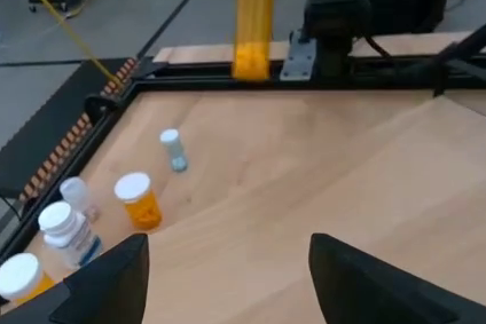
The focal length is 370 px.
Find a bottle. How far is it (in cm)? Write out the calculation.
Position in the image: (70, 236)
Edges: (55, 247), (85, 219)
Size in pixels = sqrt((85 - 55)^2 + (247 - 219)^2) = 41 px
Physical size: about 4.6 cm
Depth = focal length * physical size / size in pixels = 370 * 4.6 / 41 = 41.5 cm
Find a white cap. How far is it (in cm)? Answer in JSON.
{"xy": [20, 274], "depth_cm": 20.2}
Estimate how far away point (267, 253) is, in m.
0.25
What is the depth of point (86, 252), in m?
0.45
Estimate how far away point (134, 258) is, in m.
0.09
